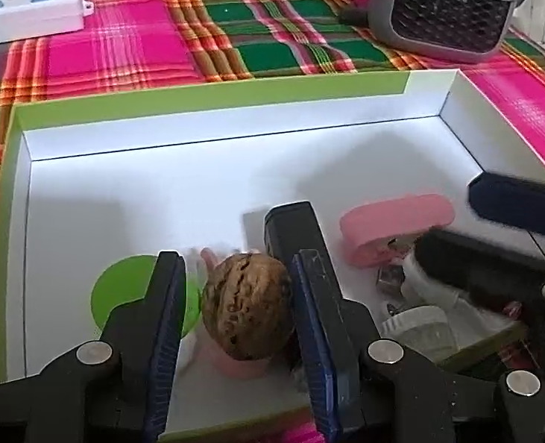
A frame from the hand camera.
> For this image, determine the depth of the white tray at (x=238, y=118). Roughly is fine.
22 cm
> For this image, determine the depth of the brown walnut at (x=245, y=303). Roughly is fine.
13 cm
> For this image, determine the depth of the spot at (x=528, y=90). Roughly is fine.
33 cm
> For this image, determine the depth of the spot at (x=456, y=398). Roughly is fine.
8 cm
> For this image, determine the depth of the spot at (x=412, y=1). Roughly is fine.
29 cm
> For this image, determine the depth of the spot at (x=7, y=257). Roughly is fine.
14 cm
